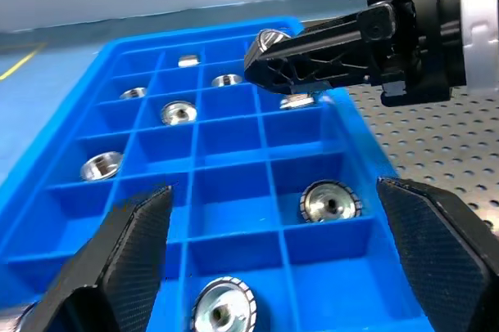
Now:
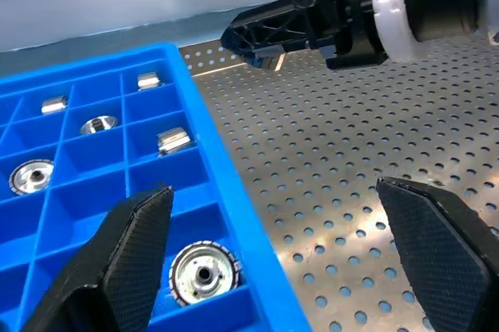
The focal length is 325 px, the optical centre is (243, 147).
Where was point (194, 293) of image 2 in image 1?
[321, 218]
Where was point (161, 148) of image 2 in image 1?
[286, 105]
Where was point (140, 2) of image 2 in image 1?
out of view
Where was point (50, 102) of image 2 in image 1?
[185, 58]
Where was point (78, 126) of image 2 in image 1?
[210, 79]
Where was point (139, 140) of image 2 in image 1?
[264, 96]
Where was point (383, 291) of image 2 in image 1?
hidden
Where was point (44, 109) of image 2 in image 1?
[181, 63]
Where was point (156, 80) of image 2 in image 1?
hidden
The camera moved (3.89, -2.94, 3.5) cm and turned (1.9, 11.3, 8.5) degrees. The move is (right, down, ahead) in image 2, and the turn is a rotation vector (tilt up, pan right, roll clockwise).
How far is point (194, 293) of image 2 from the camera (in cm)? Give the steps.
Same point in image 1: (321, 218)
Lens distortion: small
With the camera's turn undone = (321, 218) rotated by (-1.9, -11.3, -8.5) degrees = (266, 220)
Disparity in y = 220 - 293 = -73 px
Pixels from centre = 220 - 147 = 73 px
Depth = (focal length * move down - pixels from centre * move ahead) / disparity = (325 * (-2.94) - 73 * 3.5) / (-73) = (-955.5 - 255.5) / (-73) = -1211 / (-73) = 16.6 cm
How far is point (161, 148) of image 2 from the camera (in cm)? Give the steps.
Same point in image 1: (286, 105)
Lens distortion: small
With the camera's turn undone = (286, 105) rotated by (-1.9, -11.3, -8.5) degrees = (216, 115)
Disparity in x = 216 - 161 = 55 px
Pixels from centre = 216 - 243 = -27 px
Depth = (focal length * move right - pixels from centre * move ahead) / disparity = (325 * 3.89 - (-27) * 3.5) / 55 = (1264.25 - (-94.5)) / 55 = 1358.75 / 55 = 24.7 cm
